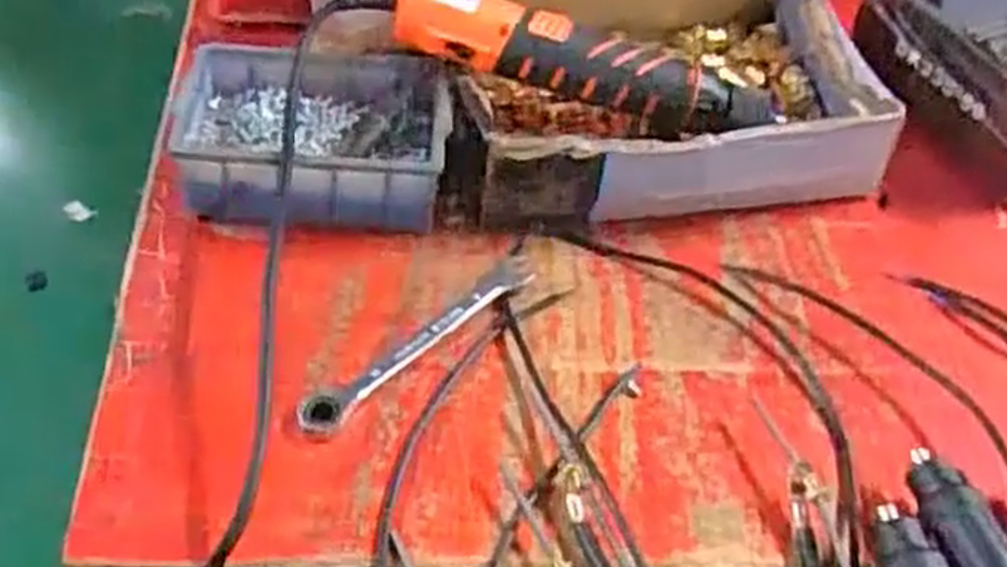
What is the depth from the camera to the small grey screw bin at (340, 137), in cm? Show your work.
Opposite edges: (171, 130), (445, 148)
Actual span parallel to the image plane ≈ 15.7 cm
Span in pixels = √((445 − 171)² + (148 − 130)²) = 275 px
Focal length ≈ 1090 px
Depth = focal length × actual span ÷ span in pixels = 1090 × 15.7 ÷ 275 = 62.2 cm
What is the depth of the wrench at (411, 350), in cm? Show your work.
Opposite edges: (300, 428), (529, 266)
Actual span parallel to the image plane ≈ 14.1 cm
Span in pixels = √((529 − 300)² + (428 − 266)²) = 281 px
Depth = focal length × actual span ÷ span in pixels = 1090 × 14.1 ÷ 281 = 54.7 cm
